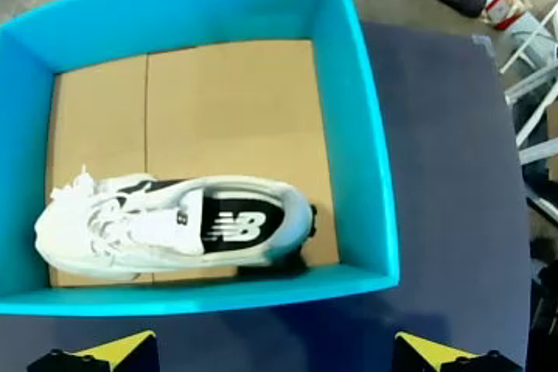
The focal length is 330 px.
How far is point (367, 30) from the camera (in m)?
0.396
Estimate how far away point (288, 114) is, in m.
0.370
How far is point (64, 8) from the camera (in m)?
0.231
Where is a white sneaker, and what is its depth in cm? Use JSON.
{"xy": [179, 224], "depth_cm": 25.2}
